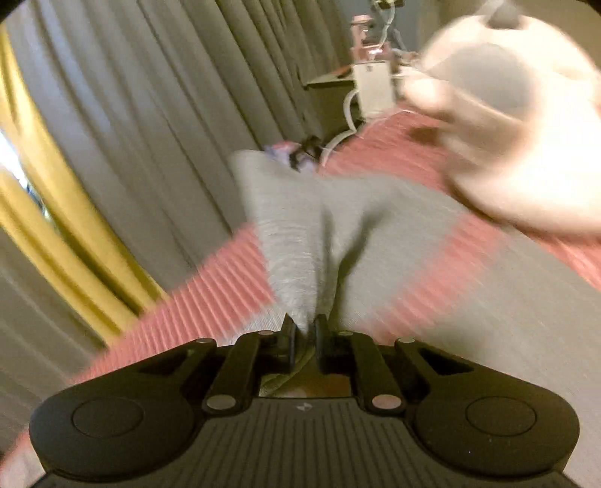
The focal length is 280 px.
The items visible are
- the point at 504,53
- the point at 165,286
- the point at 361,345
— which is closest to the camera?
the point at 361,345

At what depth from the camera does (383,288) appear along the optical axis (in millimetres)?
232

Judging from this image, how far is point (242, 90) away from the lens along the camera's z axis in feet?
3.117

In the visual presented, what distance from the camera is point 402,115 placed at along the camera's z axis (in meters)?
0.506

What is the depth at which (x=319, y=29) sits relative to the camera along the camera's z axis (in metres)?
1.027

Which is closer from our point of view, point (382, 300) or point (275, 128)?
point (382, 300)

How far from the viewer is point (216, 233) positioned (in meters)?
1.103

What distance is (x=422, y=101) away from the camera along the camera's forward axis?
0.260m

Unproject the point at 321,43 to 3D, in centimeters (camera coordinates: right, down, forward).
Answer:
(7.3, -102.9, 107.9)

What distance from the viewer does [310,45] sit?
3.466 ft

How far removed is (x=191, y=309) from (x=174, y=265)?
78.2 centimetres

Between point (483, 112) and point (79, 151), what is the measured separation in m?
1.040

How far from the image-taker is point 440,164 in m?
0.348

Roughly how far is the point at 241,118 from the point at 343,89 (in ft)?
1.440

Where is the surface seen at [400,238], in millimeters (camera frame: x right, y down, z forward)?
(92, -14, 261)

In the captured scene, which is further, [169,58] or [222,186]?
[222,186]

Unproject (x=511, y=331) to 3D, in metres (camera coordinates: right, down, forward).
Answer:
(0.150, 0.058, 0.158)

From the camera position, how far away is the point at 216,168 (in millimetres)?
1025

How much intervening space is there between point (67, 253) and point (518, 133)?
3.757 feet

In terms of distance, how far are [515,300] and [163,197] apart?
1.052 m

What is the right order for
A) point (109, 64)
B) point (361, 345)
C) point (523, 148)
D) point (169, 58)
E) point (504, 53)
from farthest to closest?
point (169, 58)
point (109, 64)
point (523, 148)
point (504, 53)
point (361, 345)

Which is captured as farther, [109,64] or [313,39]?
[313,39]

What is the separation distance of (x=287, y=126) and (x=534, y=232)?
3.715 ft
